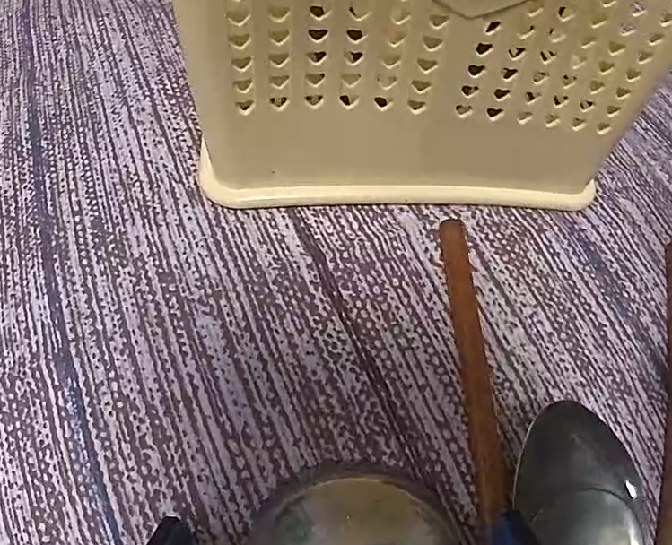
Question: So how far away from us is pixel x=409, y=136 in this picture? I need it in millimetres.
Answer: Around 151 mm.

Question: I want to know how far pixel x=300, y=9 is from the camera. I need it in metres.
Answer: Around 0.113 m.

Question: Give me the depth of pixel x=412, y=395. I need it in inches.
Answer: Around 5.4 in.

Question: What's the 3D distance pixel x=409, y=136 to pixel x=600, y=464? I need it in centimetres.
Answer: Around 9.9 cm.

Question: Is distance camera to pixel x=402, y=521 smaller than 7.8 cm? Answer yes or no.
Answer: No.

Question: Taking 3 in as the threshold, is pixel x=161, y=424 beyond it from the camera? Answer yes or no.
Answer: Yes.

